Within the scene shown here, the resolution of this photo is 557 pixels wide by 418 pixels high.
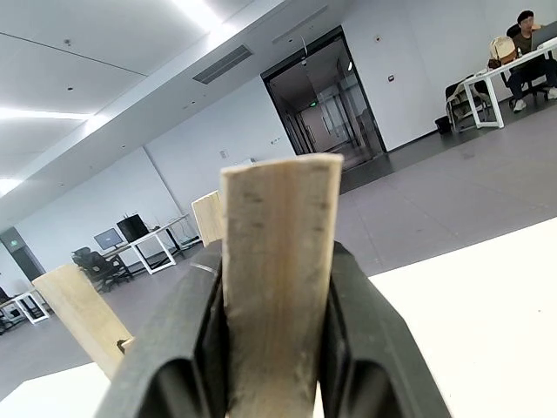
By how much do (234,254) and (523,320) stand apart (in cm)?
30.7

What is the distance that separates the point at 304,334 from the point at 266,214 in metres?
0.03

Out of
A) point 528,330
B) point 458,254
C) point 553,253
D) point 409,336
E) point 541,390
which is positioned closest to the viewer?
point 409,336

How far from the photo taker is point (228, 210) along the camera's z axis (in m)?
0.06

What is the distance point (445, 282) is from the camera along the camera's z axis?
331 mm

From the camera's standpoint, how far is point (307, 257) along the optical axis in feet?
0.20

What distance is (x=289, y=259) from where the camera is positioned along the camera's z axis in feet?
0.20

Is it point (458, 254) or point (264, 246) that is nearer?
point (264, 246)

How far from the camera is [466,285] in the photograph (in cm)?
31.0

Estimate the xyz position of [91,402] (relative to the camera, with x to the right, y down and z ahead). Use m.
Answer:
(-0.309, 0.296, 0.437)

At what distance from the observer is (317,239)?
61 mm

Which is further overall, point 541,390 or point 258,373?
point 541,390

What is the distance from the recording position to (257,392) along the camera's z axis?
0.225 feet

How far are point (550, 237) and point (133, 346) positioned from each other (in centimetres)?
44.4

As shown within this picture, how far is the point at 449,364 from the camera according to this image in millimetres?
237

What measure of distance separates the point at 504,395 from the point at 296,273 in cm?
24.3

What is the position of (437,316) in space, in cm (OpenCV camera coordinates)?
(17.6, 10.0, 29.0)

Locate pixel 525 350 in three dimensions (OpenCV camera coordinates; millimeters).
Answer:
(207, 105, 217)

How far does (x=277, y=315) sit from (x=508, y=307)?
0.31m

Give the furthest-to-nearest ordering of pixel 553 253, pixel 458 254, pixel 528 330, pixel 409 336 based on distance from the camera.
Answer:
pixel 458 254
pixel 553 253
pixel 528 330
pixel 409 336

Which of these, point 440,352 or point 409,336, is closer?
point 409,336

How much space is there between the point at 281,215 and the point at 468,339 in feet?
0.93

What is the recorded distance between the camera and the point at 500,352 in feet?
0.74
